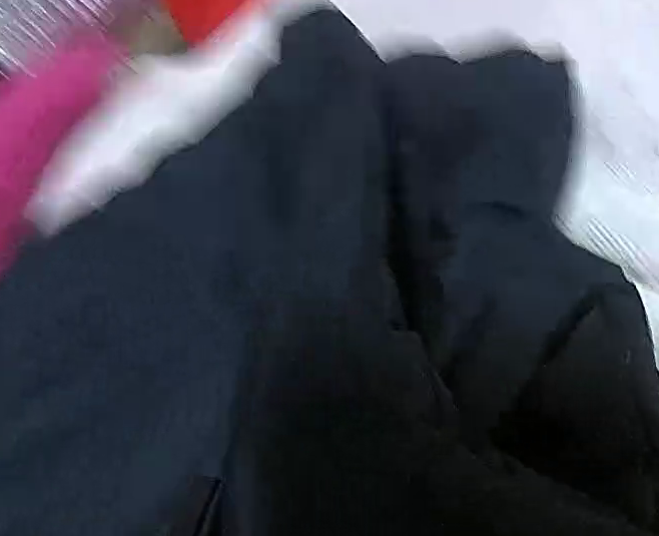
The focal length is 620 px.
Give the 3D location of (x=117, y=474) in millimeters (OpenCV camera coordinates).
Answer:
(-63, 60, 167)

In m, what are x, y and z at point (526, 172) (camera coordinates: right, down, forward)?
(0.054, -0.027, 0.163)

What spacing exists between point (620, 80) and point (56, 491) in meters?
0.233

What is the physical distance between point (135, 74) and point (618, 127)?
25.32 inches

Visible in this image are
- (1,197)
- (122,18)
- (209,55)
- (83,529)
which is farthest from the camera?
(122,18)

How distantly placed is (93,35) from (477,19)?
88.7 centimetres

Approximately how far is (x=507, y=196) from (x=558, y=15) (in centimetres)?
13.0

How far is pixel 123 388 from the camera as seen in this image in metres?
0.191

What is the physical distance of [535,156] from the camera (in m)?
0.166

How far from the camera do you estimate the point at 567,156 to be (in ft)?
0.537

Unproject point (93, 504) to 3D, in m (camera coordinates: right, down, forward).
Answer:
(-0.071, 0.069, 0.164)

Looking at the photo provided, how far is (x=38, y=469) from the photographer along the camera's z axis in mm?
190

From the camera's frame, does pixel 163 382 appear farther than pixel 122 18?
No

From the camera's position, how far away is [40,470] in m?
0.189

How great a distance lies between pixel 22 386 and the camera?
22.6 centimetres

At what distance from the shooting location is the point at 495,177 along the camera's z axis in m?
0.164

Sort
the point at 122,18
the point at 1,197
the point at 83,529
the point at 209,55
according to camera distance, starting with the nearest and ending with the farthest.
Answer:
the point at 83,529, the point at 1,197, the point at 209,55, the point at 122,18

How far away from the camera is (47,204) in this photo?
63.3cm

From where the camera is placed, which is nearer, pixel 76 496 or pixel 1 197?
pixel 76 496

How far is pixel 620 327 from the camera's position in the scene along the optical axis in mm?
119

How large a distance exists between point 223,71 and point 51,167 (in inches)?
8.77

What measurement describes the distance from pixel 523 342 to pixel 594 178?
0.242ft

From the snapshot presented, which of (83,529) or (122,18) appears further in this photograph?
(122,18)
